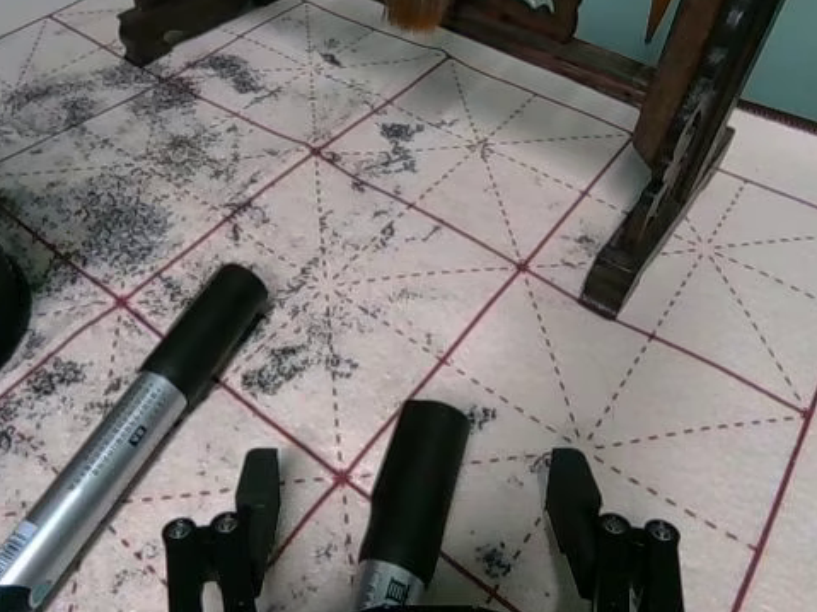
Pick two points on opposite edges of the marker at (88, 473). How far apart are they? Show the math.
Physical size ≈ 1.6 cm
Edge pixels: (70, 460), (119, 498)
Size in pixels = √((119 − 70)² + (498 − 460)²) = 62 px
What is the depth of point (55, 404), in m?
0.204
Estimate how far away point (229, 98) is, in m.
0.311
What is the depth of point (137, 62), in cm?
33.0
